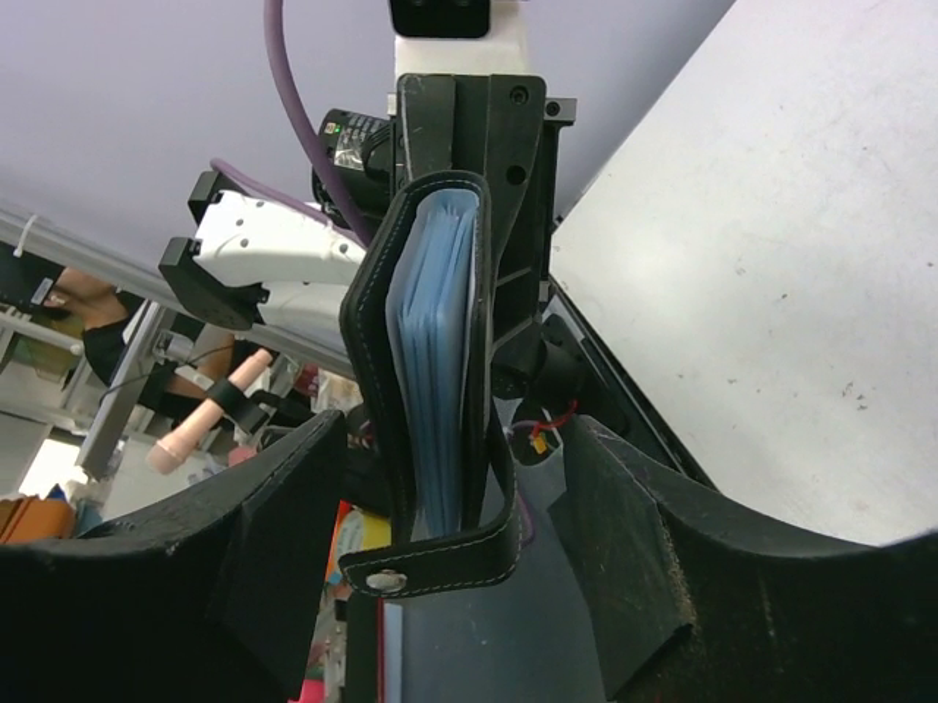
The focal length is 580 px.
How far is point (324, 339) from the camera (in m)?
0.816
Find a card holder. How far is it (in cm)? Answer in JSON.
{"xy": [471, 557], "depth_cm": 15.0}
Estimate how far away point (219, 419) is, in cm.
89.3
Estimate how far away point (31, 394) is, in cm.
267.8
